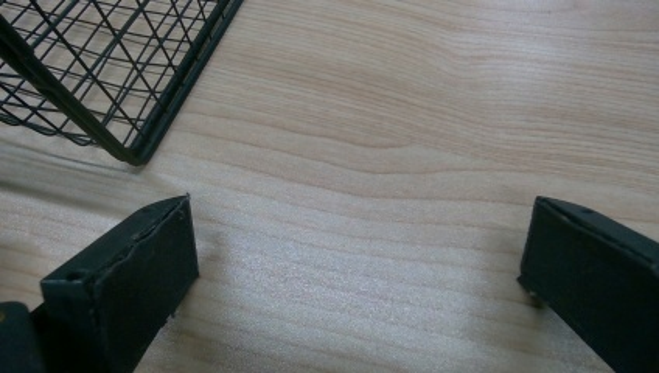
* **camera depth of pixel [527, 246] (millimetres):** 82
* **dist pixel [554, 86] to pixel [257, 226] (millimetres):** 121
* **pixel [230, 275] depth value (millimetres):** 95
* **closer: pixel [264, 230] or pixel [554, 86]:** pixel [264, 230]
